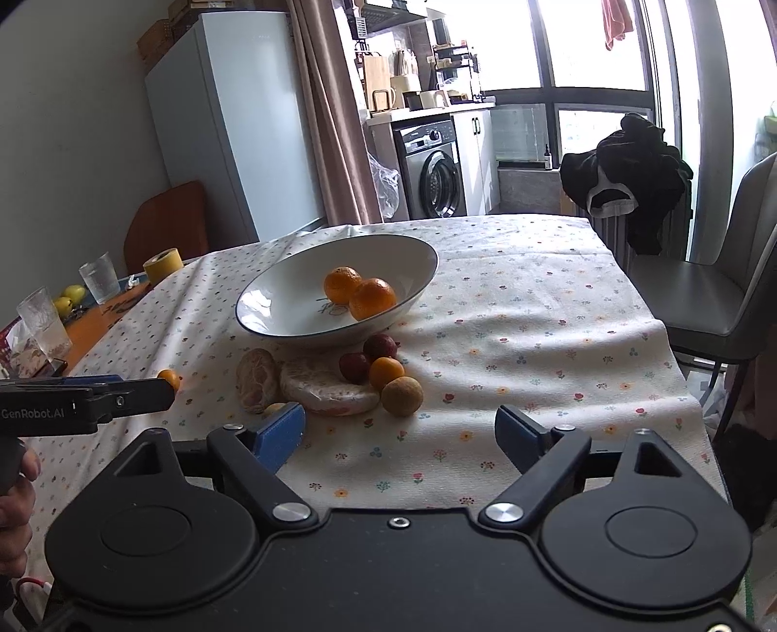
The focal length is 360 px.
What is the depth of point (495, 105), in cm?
241.3
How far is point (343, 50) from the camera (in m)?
1.089
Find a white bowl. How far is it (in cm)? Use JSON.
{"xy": [292, 286], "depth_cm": 40.2}
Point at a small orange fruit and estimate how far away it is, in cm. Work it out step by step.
Location: (385, 373)
Opposite edges: (370, 384), (398, 361)
Apparent size = sqrt((398 - 370)**2 + (384 - 361)**2) = 36 px
Actual size ~ 2.5 cm
Depth = focal length * actual size / apparent size = 360 * 2.5 / 36 = 25.0 cm
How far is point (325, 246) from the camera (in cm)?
43.4
